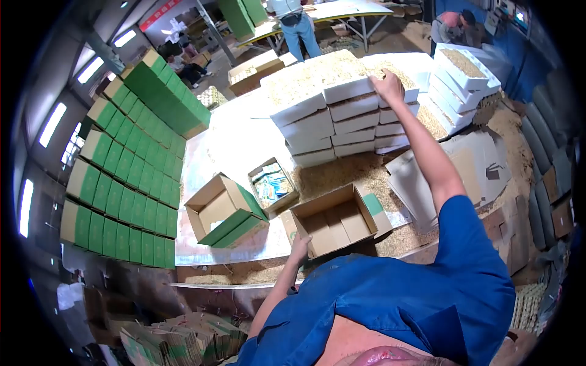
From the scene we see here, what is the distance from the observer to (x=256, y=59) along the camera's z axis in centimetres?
172.1

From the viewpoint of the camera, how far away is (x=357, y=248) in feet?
2.360

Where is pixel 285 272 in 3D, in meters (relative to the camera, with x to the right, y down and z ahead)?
(-0.048, 0.279, 0.519)

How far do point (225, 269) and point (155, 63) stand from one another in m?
1.353

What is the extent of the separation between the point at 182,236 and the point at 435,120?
1.595 m

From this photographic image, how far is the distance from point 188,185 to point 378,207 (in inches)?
46.18

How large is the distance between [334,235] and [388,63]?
2.537 feet

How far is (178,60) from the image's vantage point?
277.0cm

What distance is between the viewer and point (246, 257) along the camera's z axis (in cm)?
80.9

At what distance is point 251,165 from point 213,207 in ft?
1.063

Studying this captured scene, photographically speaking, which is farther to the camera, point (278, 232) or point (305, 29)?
point (305, 29)

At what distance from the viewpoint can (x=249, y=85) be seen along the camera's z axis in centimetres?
167.6

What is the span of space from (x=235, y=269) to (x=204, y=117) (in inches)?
44.70

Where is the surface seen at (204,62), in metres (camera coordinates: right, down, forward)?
(-2.355, -2.879, 3.436)

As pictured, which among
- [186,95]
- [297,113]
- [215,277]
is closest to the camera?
[297,113]

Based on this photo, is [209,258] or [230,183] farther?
[209,258]

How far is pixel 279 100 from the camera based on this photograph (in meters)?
0.560

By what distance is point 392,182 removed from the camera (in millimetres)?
679

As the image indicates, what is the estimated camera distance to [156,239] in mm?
822

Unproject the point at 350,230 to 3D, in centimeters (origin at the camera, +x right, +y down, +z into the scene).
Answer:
(20.0, 20.2, 72.5)

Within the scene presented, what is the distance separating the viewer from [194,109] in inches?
46.05

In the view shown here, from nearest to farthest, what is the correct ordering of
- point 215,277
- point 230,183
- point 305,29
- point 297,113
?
point 297,113 → point 230,183 → point 215,277 → point 305,29
